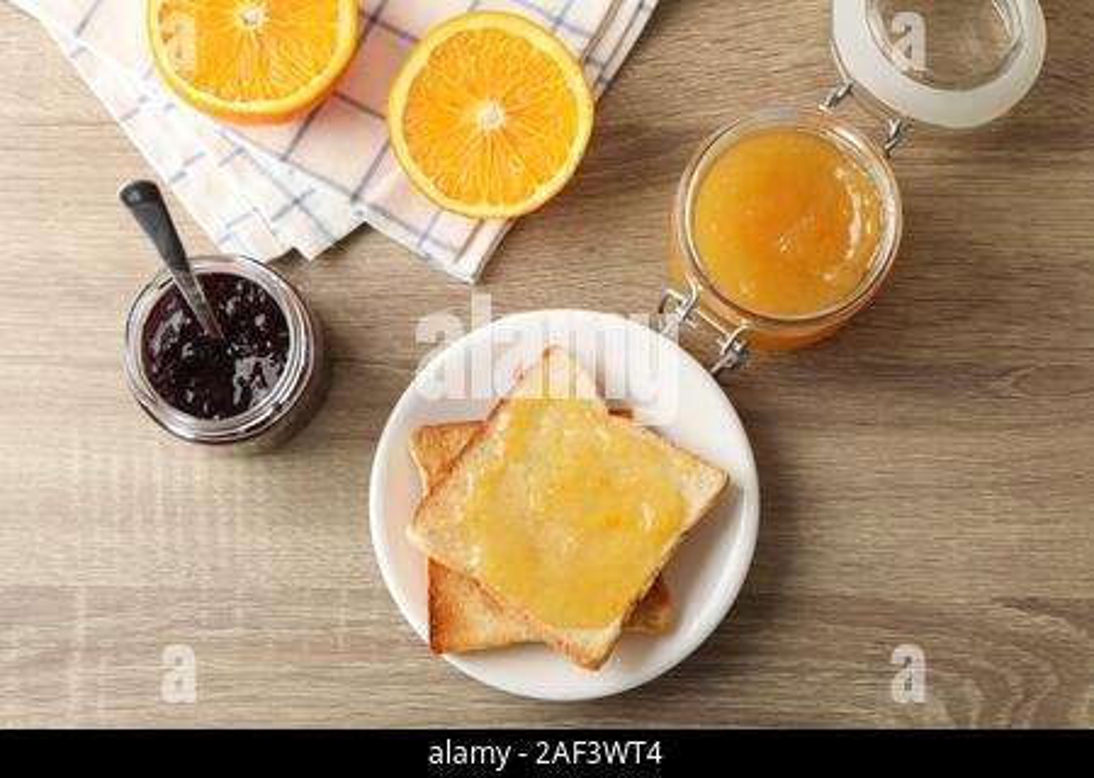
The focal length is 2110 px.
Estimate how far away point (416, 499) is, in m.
0.922
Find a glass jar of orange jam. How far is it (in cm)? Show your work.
Position in the image: (786, 227)
Opposite edges: (718, 322), (854, 130)
Size in pixels = sqrt((854 - 718)**2 + (322 - 130)**2) = 235 px
Physical size ~ 10.1 cm
Distance = focal length * physical size / size in pixels = 2110 * 10.1 / 235 = 90.7 cm
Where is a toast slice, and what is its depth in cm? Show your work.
Position in the image: (565, 509)
Opposite edges: (487, 419), (640, 599)
Size in pixels = sqrt((640 - 487)**2 + (599 - 419)**2) = 236 px
Physical size ~ 10.1 cm
Distance = focal length * physical size / size in pixels = 2110 * 10.1 / 236 = 90.3 cm
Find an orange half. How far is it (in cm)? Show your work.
Position in the image: (489, 115)
Opposite edges: (472, 217), (509, 15)
Size in pixels = sqrt((509 - 472)**2 + (217 - 15)**2) = 205 px
Physical size ~ 8.9 cm
Distance = focal length * physical size / size in pixels = 2110 * 8.9 / 205 = 91.6 cm
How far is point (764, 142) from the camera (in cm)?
91.7
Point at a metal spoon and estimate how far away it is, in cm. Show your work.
Position in the image: (168, 249)
Opposite edges: (134, 181), (220, 339)
Size in pixels = sqrt((220 - 134)**2 + (339 - 181)**2) = 180 px
Physical size ~ 7.0 cm
Distance = focal length * physical size / size in pixels = 2110 * 7.0 / 180 = 82.1 cm
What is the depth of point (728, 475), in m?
0.910
